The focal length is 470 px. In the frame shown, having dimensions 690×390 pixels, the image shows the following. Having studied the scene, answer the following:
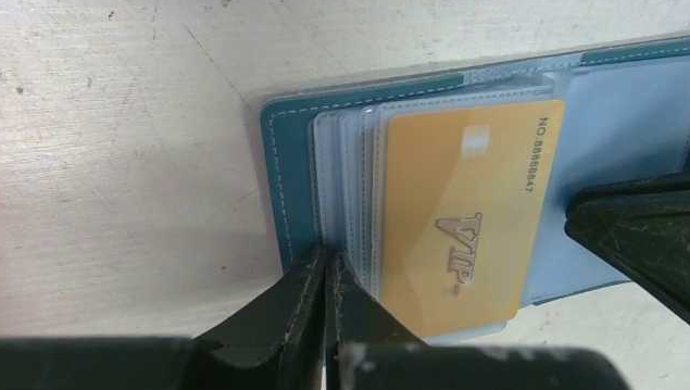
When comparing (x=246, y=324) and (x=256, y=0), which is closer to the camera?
(x=246, y=324)

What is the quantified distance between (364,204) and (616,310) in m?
0.157

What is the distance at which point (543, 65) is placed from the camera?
0.476 ft

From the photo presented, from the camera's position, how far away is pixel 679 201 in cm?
14.1

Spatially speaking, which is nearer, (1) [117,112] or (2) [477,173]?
(1) [117,112]

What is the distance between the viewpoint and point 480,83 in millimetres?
139

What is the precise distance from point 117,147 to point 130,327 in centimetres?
6.0

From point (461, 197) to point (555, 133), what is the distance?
3.5cm

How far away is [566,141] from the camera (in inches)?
6.15

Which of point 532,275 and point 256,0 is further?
point 532,275

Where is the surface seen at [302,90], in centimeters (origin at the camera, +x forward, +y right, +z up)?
(12.8, -1.1, 2.8)

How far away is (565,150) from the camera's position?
158mm

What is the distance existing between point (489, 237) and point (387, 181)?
1.71 inches

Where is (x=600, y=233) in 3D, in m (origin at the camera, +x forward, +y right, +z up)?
(0.153, 0.083, -0.012)

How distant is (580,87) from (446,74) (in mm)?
47

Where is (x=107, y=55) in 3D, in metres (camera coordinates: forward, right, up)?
(0.110, -0.056, 0.033)

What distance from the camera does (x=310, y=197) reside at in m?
0.139

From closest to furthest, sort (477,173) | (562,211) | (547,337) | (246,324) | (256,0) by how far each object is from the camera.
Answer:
(246,324) → (256,0) → (477,173) → (562,211) → (547,337)

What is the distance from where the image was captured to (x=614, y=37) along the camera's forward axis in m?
0.150

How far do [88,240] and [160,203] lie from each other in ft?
0.073

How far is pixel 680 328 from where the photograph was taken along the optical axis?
251 mm

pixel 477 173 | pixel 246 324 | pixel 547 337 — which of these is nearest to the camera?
pixel 246 324

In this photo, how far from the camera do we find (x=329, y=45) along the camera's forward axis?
0.408 ft
